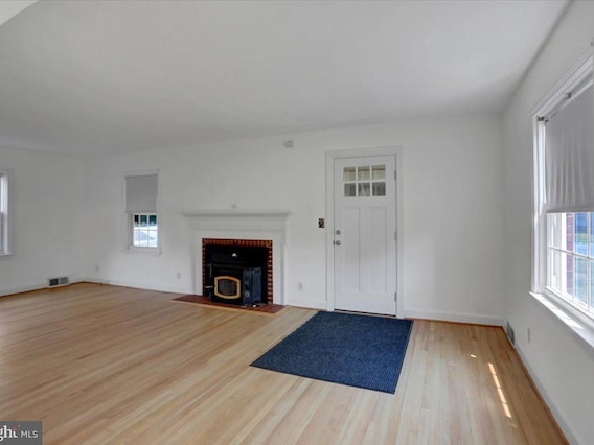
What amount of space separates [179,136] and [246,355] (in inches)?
133

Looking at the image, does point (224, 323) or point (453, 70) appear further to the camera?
point (224, 323)

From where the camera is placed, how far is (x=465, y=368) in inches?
107

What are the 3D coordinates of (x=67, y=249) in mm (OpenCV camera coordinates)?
(-4484, 523, 6459)

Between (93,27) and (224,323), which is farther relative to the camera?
(224,323)

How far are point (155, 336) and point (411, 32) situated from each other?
3.68 meters

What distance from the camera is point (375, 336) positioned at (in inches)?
136

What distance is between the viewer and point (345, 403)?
2.24 m

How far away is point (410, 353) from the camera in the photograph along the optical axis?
3032 millimetres

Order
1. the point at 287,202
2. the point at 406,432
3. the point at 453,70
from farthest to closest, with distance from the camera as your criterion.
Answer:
1. the point at 287,202
2. the point at 453,70
3. the point at 406,432

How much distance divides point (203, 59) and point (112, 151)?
14.4 feet

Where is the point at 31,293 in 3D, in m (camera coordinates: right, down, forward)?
(-4.60, 1.23, 5.75)

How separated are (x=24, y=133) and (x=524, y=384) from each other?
6.46m

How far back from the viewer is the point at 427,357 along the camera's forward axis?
116 inches

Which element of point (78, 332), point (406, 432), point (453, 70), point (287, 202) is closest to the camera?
point (406, 432)

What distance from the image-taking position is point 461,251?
12.6ft

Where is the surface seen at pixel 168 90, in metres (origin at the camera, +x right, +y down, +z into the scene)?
(-1.21, -1.26, 3.11)

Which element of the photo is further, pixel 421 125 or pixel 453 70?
pixel 421 125

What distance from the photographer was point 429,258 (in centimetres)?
396

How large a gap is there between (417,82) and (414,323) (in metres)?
2.69

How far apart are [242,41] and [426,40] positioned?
4.11 feet

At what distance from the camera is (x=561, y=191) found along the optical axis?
204 cm

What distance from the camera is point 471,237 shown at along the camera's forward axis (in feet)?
12.5
